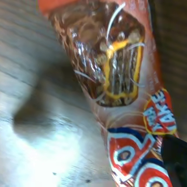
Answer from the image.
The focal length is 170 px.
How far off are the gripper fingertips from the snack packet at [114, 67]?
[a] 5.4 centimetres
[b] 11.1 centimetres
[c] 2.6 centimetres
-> a
